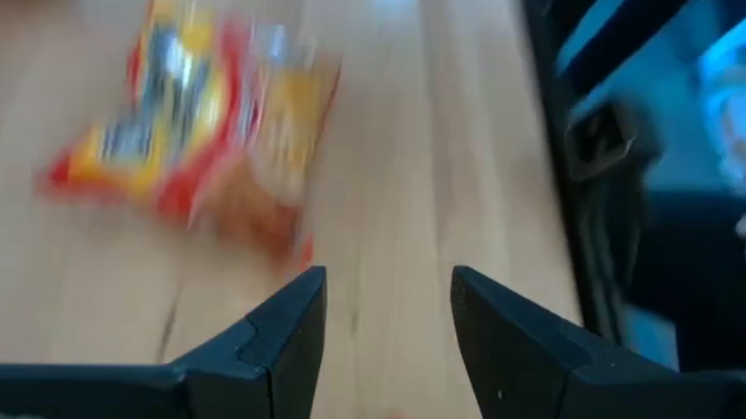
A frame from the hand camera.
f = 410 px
Query: What distance along the pointing axis separates the jaws from the packet at pixel (202, 155)? (in mm) Just the number.
Result: 93
Query: Please tell me how far I should go up or down in the end effector's frame to center on the packet at pixel (202, 155). (in mm)
Result: up by 14
Query: Left or right: which way must the jaws travel to line up with the packet at pixel (202, 155)?
Result: left
